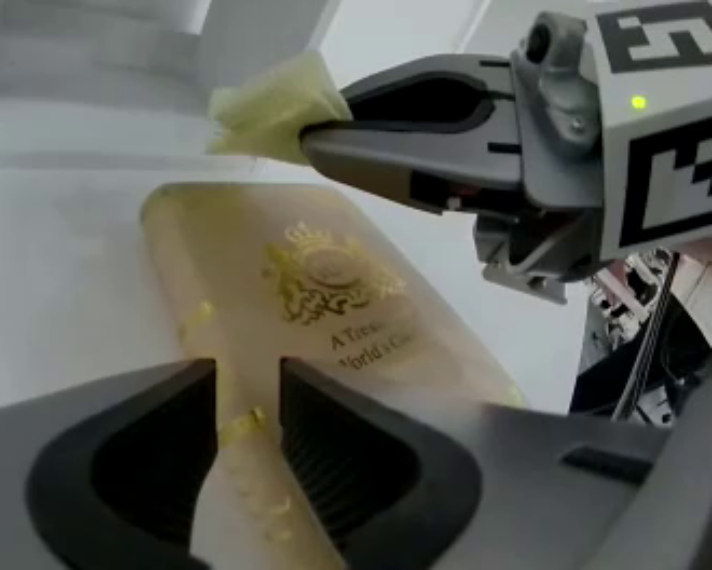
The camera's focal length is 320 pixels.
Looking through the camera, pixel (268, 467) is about 12 centimeters away.
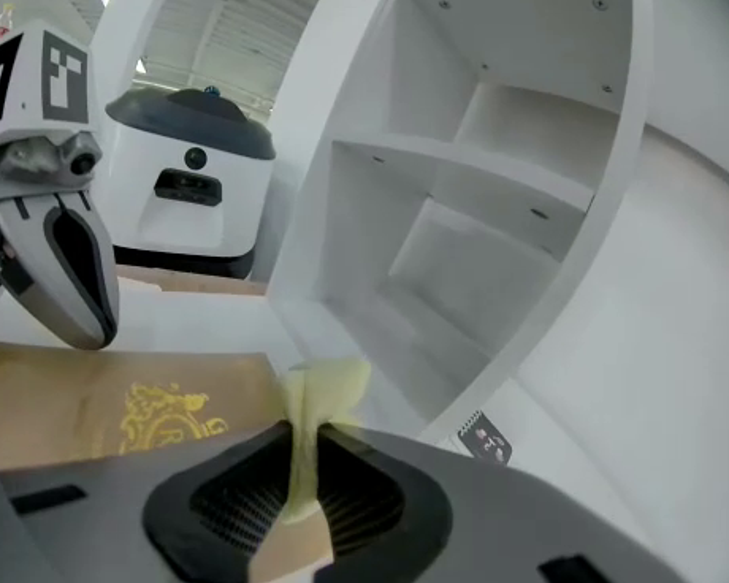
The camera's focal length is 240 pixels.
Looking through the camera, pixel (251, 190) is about 60 centimeters away.
